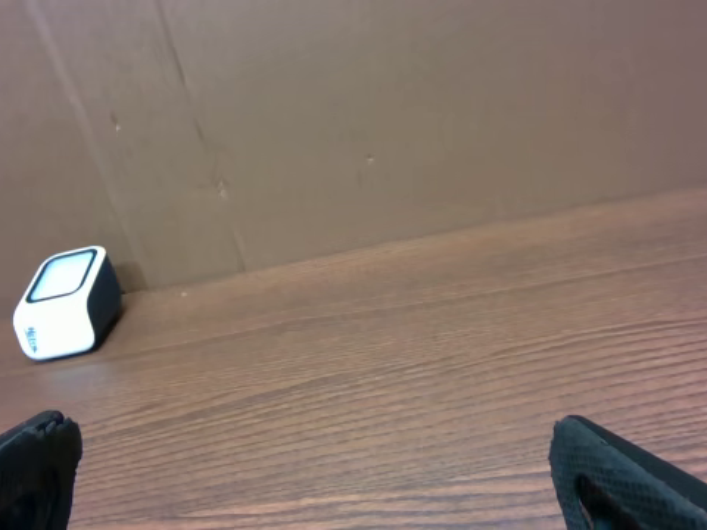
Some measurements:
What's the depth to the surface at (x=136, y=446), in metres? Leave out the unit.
0.377
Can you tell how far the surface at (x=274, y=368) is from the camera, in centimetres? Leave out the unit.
44.0
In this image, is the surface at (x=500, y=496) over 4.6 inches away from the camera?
Yep.
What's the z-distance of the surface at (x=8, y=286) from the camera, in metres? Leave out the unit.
0.663
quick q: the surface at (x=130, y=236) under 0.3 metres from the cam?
Nope.
